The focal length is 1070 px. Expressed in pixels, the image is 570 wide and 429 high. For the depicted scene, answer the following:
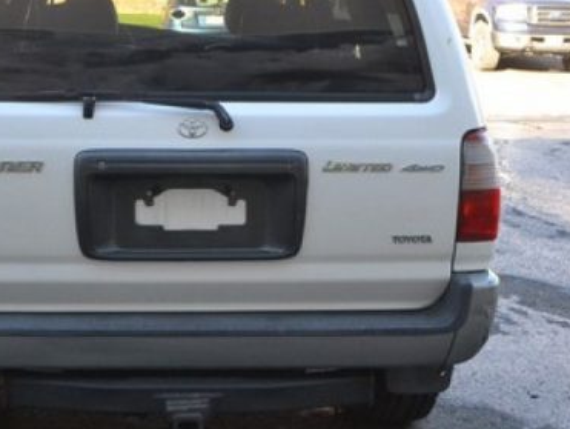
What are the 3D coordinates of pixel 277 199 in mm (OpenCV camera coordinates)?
(-25, -49, 3359)

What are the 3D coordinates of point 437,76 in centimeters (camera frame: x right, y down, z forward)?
(49, -45, 351)

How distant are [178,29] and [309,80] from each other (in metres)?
0.51

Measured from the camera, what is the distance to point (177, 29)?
361cm

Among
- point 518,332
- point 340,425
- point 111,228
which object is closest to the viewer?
point 111,228

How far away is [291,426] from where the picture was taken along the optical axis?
454 cm

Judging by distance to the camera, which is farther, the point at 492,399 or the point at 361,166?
the point at 492,399

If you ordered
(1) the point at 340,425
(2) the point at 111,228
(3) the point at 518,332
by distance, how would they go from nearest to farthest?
(2) the point at 111,228 < (1) the point at 340,425 < (3) the point at 518,332

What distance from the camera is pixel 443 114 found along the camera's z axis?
3.44m

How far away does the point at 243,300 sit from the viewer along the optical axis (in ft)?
11.3

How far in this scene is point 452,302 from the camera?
11.5 ft

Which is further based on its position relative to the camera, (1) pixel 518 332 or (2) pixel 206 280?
(1) pixel 518 332

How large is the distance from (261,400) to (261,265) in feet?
1.46

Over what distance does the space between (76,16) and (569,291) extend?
402 centimetres

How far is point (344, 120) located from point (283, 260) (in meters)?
0.48

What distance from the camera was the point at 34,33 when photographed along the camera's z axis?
11.3 feet

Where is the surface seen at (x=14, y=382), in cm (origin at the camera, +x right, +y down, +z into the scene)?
(-89, 55, 346)

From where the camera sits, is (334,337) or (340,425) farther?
(340,425)

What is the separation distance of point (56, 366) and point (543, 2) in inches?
613

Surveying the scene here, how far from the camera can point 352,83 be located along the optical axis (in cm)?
350

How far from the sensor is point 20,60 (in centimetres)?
337

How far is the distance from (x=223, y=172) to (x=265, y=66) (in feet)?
1.33

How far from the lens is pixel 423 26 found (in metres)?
3.57
